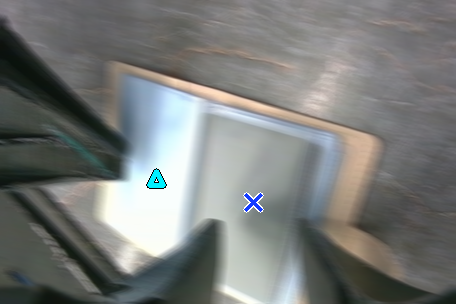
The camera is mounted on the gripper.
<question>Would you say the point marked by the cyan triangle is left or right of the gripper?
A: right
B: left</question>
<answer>B</answer>
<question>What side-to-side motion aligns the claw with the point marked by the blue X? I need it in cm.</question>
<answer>0.3 cm to the left</answer>
